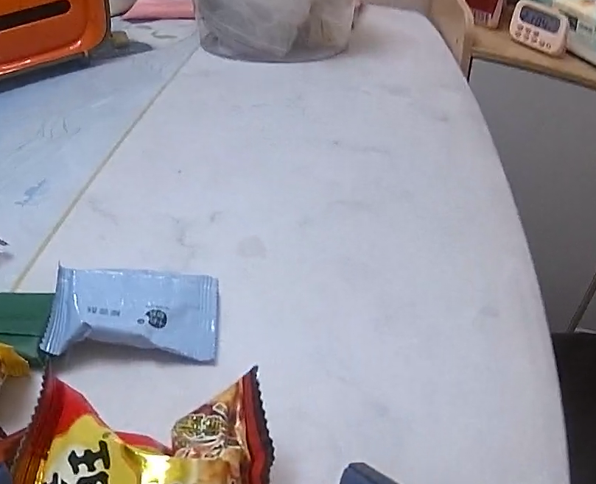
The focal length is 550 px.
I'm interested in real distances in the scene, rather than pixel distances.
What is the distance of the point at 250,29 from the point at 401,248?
14.10 inches

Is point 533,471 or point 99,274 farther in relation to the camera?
point 99,274

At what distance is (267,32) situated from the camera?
58.0 centimetres

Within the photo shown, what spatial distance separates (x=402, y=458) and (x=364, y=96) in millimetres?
388

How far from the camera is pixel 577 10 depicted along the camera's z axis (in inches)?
25.33

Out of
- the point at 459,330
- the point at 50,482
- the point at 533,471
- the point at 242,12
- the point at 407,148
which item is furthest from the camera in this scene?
the point at 242,12

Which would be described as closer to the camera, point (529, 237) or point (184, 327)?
point (184, 327)

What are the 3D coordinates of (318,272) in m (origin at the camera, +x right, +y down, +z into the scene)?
(0.012, 0.017, 0.316)

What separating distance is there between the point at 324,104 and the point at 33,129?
272 millimetres

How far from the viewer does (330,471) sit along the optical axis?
21.6 centimetres

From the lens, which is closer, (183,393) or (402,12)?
(183,393)

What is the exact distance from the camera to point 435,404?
24.7 centimetres

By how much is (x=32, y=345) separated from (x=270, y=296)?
128mm

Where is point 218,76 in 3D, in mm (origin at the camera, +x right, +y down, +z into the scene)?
(-78, -179, 564)

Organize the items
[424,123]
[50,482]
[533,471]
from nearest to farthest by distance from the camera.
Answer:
1. [50,482]
2. [533,471]
3. [424,123]

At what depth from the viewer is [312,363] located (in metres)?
0.262

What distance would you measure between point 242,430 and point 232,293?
0.140 meters

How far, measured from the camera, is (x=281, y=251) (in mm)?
330

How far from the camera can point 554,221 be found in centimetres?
74.5

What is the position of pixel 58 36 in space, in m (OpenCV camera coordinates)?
(-0.257, -0.247, 0.555)

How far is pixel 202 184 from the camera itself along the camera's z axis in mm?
387

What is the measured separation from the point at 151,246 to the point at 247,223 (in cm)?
6.3

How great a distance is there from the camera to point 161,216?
0.353 metres
